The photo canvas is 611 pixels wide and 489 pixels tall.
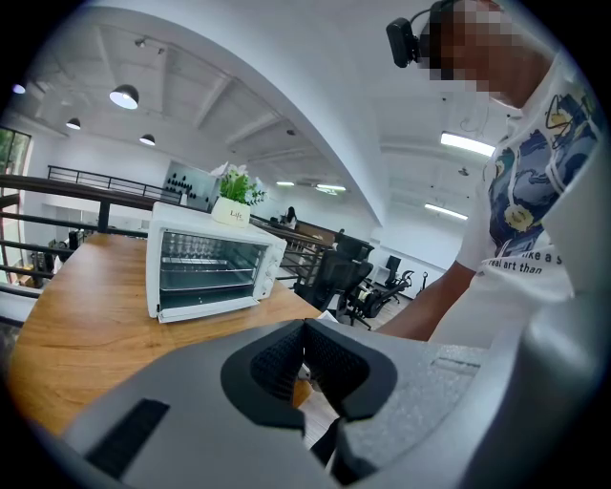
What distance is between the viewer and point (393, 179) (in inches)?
152.72

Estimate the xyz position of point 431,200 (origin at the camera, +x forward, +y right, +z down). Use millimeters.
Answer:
(3769, 4190, -1453)

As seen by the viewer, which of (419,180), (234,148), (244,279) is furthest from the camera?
(234,148)

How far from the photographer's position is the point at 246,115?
2910 mm

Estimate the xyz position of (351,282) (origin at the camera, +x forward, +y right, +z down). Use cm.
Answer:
(135.6, 45.5, 37.8)

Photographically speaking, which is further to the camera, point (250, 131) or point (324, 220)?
point (324, 220)

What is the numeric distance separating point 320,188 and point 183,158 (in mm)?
5186

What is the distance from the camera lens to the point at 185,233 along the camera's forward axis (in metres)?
0.266

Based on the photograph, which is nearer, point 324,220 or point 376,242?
point 376,242

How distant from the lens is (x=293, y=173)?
5775 mm

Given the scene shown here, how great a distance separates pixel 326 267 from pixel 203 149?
591.1 centimetres

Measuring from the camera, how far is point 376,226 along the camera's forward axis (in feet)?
16.999

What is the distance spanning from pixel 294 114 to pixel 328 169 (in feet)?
12.142

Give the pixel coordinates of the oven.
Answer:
(205, 267)

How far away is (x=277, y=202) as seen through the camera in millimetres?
6123

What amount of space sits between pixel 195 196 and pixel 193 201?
9.09 inches

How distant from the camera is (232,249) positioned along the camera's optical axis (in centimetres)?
61.5

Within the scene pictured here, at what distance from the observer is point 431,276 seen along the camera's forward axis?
3.981 m
